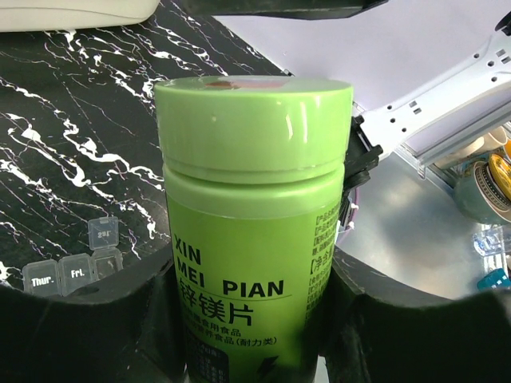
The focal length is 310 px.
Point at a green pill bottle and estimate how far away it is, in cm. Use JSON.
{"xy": [255, 223], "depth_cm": 7.0}
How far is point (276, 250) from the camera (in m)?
0.07
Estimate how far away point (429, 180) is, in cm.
72.6
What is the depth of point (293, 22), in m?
0.64
